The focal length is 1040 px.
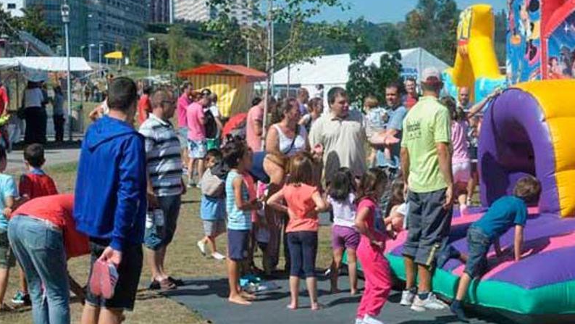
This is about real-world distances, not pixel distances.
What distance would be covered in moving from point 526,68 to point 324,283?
6.72 meters

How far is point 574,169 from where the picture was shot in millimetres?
8208

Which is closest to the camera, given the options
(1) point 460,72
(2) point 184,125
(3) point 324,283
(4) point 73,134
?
(3) point 324,283

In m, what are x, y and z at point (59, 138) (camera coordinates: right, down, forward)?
(-5.66, -0.59, 25.88)

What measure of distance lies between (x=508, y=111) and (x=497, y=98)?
33cm

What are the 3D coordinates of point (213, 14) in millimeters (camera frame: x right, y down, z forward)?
(-1649, -3281, 23221)

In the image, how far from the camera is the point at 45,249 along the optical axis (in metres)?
5.80

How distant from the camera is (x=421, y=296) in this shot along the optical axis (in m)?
7.61

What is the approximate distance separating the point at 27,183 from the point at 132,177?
7.82 ft

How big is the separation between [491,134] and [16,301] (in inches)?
170

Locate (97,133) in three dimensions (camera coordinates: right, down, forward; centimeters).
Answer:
(-99, -15, 546)

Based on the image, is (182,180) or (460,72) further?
(460,72)

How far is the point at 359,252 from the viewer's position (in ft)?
23.9

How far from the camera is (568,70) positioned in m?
12.2

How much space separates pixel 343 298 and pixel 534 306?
2.03 metres

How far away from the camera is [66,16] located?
30.7 m

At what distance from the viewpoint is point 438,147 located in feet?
24.2

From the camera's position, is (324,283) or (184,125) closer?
(324,283)

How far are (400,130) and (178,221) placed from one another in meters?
3.32

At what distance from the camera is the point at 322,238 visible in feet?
36.5

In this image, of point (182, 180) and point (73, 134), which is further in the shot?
point (73, 134)

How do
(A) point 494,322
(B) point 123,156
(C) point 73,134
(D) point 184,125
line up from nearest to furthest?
(B) point 123,156
(A) point 494,322
(D) point 184,125
(C) point 73,134

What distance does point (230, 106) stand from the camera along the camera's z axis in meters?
25.1
